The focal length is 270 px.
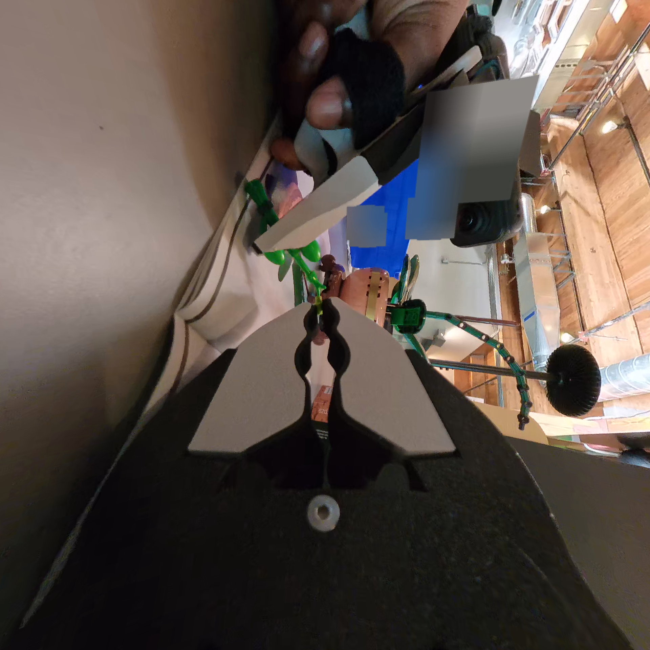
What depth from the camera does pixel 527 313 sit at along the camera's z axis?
340.2cm

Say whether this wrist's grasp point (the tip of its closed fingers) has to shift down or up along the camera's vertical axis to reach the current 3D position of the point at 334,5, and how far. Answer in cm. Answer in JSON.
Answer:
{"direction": "up", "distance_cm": 12.3}

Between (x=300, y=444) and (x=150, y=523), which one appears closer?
(x=150, y=523)

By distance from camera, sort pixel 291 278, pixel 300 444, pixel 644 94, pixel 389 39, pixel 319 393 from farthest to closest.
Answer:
pixel 644 94, pixel 319 393, pixel 291 278, pixel 389 39, pixel 300 444

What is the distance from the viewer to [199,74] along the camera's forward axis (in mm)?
85

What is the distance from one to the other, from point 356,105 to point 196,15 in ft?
0.19

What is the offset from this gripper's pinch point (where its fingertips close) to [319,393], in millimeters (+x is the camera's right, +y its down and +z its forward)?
(-6, 104, 229)

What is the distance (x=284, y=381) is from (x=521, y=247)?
4.66 m

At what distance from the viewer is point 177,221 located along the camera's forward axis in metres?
0.08

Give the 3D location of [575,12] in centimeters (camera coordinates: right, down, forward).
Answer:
(280.4, -350.5, 305.4)

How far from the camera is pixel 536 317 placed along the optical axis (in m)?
3.20

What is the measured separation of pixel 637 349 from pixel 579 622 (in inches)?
161.43

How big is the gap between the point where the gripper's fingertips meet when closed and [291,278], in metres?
0.06

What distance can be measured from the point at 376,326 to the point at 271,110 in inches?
4.81

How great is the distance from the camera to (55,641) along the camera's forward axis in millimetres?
37

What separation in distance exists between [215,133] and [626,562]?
0.71m

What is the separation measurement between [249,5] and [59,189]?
0.12 m

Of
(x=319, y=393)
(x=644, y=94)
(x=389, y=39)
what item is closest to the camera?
(x=389, y=39)

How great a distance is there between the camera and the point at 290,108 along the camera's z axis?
5.38 inches

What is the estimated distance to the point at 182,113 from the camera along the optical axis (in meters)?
0.08

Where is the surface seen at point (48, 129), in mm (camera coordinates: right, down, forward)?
(-51, -36, 50)

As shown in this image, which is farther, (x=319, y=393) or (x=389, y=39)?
(x=319, y=393)

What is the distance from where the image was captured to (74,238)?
0.06 meters

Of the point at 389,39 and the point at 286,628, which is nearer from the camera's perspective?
the point at 286,628

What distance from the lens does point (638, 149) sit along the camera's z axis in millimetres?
2997

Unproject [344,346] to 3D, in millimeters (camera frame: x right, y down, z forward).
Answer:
(7, 7, 96)

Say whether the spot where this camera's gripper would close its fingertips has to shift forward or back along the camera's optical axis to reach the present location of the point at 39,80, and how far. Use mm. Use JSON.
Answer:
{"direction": "back", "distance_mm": 96}
